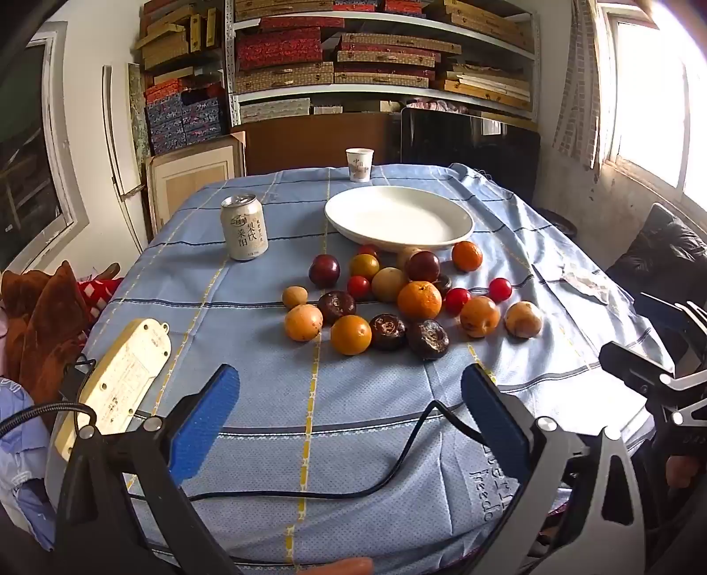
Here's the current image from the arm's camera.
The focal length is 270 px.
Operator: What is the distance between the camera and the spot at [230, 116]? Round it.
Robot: 118 cm from the camera.
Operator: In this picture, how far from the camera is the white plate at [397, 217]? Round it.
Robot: 49 cm, roughly.
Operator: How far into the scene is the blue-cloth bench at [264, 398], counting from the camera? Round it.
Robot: Close to 21 cm.
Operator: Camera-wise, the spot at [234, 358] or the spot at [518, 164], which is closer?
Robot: The spot at [234, 358], by the look of it.
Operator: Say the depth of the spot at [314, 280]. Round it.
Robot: Around 33 cm.
